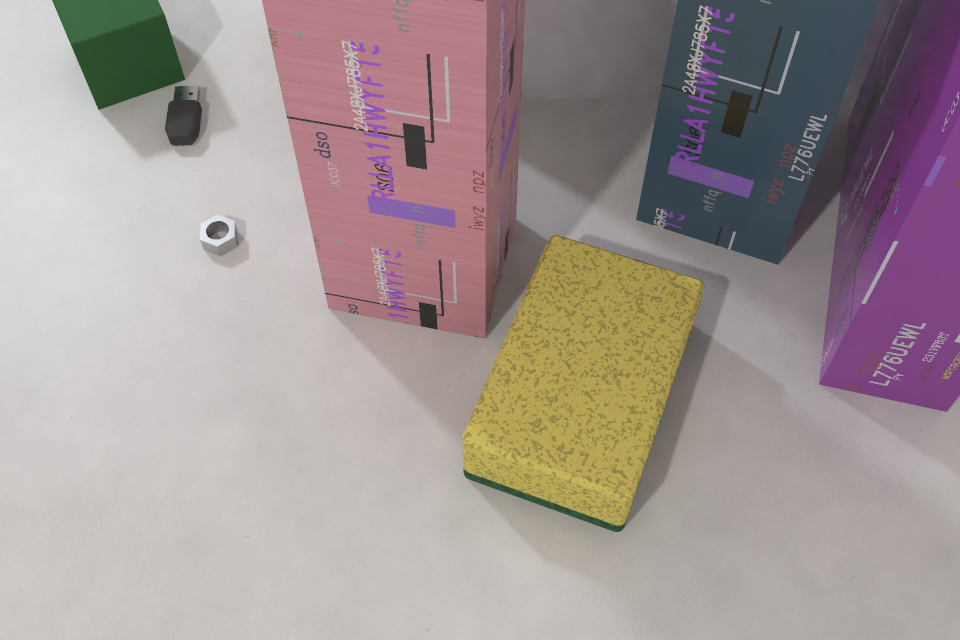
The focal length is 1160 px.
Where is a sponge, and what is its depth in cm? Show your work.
Location: (582, 382)
Edge pixels: (536, 503), (620, 255)
Size in pixels = sqrt((620 - 536)^2 + (503 - 255)^2) = 262 px
Actual size: about 11.2 cm
Depth = focal length * actual size / size in pixels = 1160 * 11.2 / 262 = 49.6 cm
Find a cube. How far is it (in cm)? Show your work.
Location: (120, 47)
Edge pixels: (75, 55), (167, 23)
Size in pixels = sqrt((167 - 75)^2 + (55 - 23)^2) = 97 px
Actual size: about 4.6 cm
Depth = focal length * actual size / size in pixels = 1160 * 4.6 / 97 = 55.0 cm
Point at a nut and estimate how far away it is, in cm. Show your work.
Location: (216, 227)
Edge pixels: (219, 215), (219, 255)
Size in pixels = 255 - 215 = 40 px
Actual size: about 2.0 cm
Depth = focal length * actual size / size in pixels = 1160 * 2.0 / 40 = 58.0 cm
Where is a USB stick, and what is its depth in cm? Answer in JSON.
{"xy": [184, 116], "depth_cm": 57.7}
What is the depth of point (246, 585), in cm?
46.3
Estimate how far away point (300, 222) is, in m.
0.56
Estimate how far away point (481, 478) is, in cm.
48.0
